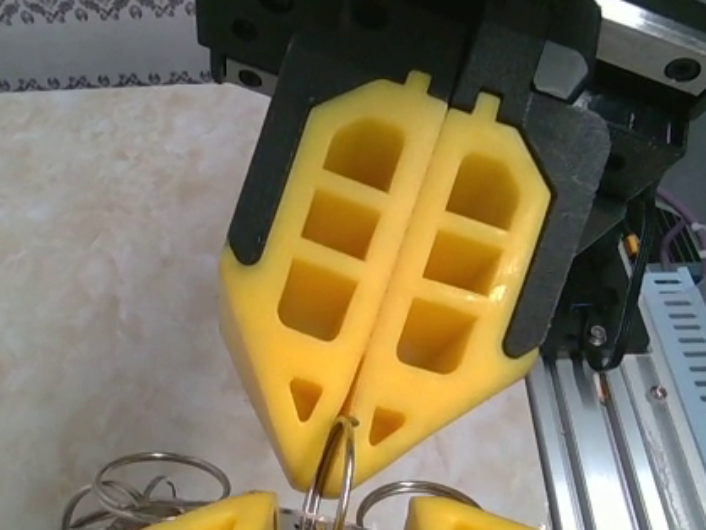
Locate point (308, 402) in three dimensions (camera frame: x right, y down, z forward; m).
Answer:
(-0.007, 0.021, 0.102)

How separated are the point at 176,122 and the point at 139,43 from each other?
0.150 metres

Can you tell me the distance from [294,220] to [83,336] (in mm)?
410

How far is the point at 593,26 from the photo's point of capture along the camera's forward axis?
10.9 cm

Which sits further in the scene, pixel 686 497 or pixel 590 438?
pixel 590 438

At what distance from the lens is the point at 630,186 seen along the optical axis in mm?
145

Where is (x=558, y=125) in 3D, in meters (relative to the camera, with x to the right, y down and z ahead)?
(0.032, -0.022, 0.106)

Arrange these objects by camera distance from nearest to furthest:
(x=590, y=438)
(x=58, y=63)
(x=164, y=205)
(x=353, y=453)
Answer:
(x=353, y=453) → (x=590, y=438) → (x=164, y=205) → (x=58, y=63)

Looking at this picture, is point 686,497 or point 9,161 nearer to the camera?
point 686,497

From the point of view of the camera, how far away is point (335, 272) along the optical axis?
101 mm

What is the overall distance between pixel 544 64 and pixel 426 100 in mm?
20

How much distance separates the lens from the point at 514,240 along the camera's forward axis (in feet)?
0.341

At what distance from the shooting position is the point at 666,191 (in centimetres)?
53.2

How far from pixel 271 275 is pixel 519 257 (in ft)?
0.126

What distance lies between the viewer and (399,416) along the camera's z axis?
0.101 m

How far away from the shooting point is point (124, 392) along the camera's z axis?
0.431 meters

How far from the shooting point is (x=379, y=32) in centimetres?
10.8

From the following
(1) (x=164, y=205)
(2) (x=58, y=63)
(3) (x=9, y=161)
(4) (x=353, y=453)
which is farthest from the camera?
(2) (x=58, y=63)

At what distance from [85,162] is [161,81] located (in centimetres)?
19.8

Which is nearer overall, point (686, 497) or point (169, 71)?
point (686, 497)

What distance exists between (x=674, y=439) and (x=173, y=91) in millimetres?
541

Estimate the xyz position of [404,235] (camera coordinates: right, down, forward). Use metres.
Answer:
(0.008, -0.004, 0.103)

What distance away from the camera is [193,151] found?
1.978ft
